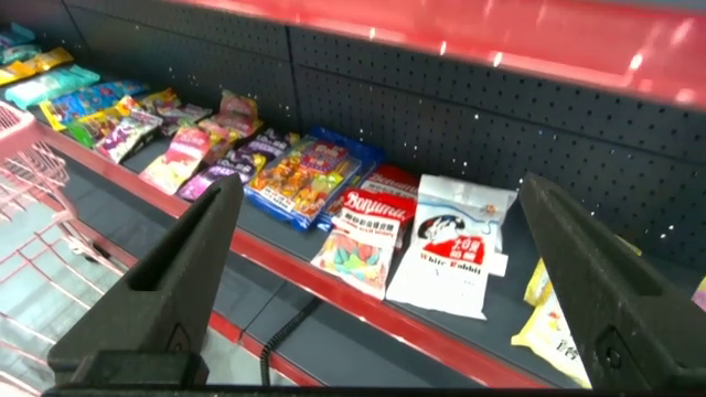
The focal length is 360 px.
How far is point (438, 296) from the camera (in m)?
0.527
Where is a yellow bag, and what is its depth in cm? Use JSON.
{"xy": [545, 334], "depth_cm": 47.8}
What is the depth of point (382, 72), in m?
0.636
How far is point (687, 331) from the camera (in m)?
0.069
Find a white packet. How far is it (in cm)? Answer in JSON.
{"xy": [452, 258], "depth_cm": 54.6}
